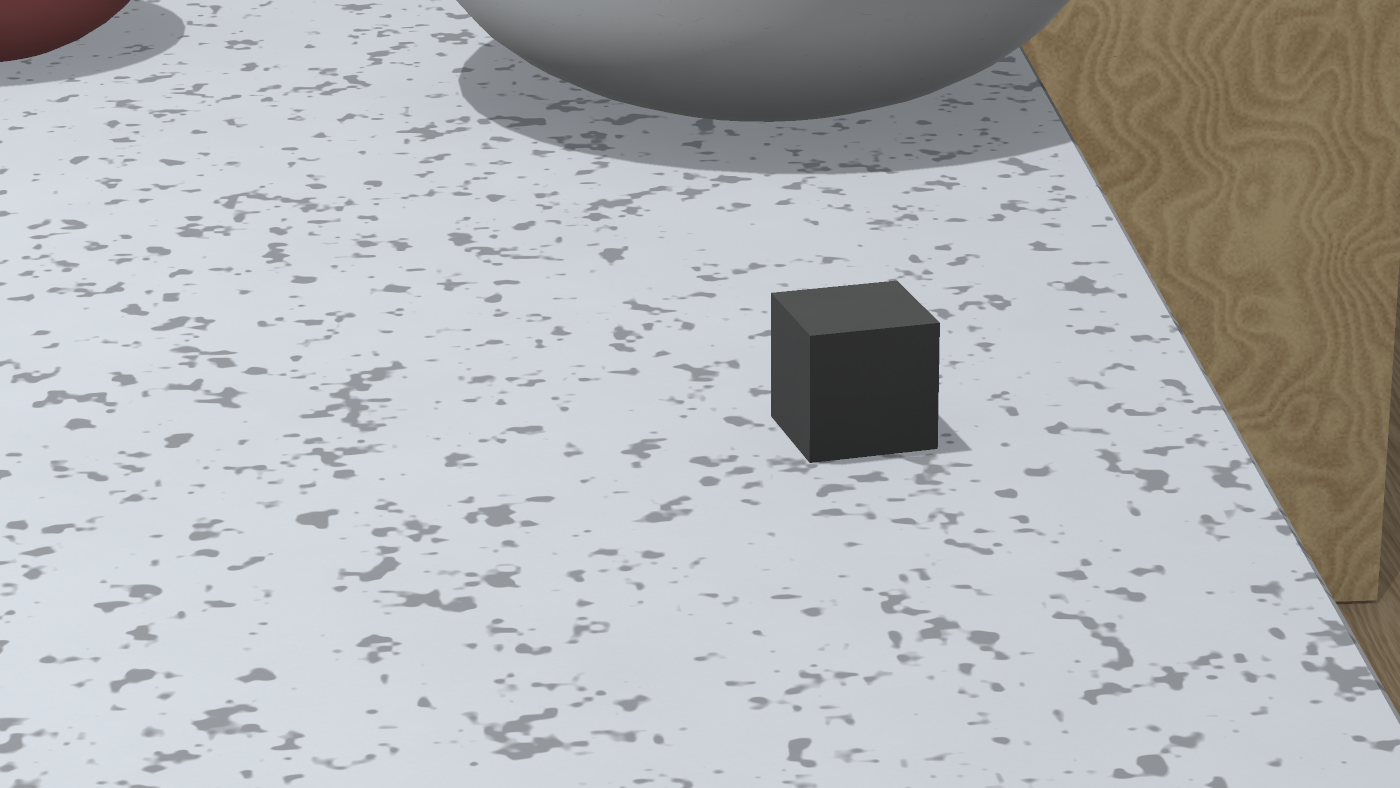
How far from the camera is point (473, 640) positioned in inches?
25.87

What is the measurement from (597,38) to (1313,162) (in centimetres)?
179.1

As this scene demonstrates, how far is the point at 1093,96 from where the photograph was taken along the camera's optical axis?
2.618 m

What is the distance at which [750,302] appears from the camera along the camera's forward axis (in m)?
0.831

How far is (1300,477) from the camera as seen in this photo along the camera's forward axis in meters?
2.736

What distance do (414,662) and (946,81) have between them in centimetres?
35.1

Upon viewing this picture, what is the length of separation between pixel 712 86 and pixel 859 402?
210 mm

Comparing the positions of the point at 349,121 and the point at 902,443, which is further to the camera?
the point at 349,121

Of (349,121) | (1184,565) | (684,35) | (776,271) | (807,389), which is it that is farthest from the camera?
(349,121)

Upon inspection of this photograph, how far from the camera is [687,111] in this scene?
95.3 cm

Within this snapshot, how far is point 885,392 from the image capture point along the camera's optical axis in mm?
736

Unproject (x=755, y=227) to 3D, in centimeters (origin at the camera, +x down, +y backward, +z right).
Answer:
(-4.1, -88.3, 1.4)

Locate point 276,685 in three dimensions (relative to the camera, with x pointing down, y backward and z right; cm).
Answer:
(5.2, -64.0, -7.5)

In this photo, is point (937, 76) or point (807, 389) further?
point (937, 76)

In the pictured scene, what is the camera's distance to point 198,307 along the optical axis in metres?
0.830

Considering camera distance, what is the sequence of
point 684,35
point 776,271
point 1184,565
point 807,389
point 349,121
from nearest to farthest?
point 1184,565, point 807,389, point 776,271, point 684,35, point 349,121

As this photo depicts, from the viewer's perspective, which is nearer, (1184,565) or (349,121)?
(1184,565)

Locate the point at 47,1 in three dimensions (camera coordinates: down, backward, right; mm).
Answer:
(-109, -1002, -182)

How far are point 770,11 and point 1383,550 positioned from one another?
2055 millimetres

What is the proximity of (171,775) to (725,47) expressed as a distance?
0.354 m

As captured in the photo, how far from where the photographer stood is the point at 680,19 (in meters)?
0.908

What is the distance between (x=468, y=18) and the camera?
107.3 centimetres

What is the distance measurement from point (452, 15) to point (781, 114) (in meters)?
0.164
